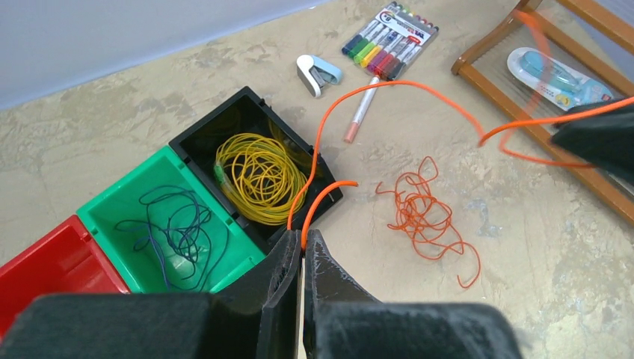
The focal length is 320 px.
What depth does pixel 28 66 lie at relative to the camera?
45.4 centimetres

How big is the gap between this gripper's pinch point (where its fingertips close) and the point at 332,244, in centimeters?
27.7

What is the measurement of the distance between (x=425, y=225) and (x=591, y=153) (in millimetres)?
315

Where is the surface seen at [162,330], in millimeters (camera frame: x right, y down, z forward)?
(-15, 14, 31)

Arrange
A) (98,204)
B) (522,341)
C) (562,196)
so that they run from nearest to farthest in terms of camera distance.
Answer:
(98,204) < (522,341) < (562,196)

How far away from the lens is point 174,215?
0.42 m

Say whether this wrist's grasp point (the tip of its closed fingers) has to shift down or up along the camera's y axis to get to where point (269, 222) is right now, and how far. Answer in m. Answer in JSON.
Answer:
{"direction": "down", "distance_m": 0.024}

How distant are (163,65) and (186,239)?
0.29 metres

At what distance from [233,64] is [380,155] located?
0.899 feet

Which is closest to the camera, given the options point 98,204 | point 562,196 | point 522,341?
point 98,204

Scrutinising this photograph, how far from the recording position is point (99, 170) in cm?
44.8

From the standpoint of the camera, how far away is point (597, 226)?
16.98 inches

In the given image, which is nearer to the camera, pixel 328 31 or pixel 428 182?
pixel 428 182

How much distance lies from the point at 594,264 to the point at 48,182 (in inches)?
29.22

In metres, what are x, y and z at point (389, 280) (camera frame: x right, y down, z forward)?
(0.085, 0.124, 0.405)

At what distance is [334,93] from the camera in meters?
0.49

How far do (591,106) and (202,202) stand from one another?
41.0cm

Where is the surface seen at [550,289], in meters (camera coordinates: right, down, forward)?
(0.291, 0.136, 0.404)

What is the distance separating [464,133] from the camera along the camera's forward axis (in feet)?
1.56

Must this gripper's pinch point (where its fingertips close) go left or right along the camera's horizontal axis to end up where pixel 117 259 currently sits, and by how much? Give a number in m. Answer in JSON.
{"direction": "left", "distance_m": 0.205}

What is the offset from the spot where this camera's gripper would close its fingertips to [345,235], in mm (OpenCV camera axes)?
(39, 44, 275)

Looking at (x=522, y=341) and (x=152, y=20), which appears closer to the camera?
(x=522, y=341)

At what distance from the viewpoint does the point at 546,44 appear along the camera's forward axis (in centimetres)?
51.3

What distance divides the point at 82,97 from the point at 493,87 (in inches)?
24.54

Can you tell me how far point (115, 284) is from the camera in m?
0.32

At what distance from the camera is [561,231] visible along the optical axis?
42.9 centimetres

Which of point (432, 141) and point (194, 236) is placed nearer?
point (194, 236)
